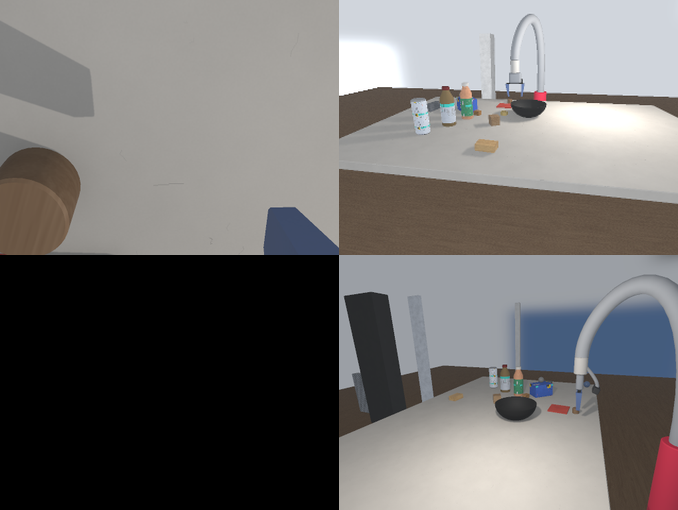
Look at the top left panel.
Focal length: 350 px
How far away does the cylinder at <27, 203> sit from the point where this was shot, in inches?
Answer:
4.0 inches.
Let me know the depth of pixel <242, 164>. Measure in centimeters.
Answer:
12.8 centimeters.
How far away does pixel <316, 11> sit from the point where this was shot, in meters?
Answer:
0.110 meters.
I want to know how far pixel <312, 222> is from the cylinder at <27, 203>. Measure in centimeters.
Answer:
10.6 centimeters.
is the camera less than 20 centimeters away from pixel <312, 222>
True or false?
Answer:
True.
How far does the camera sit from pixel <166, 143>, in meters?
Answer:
0.122 meters.
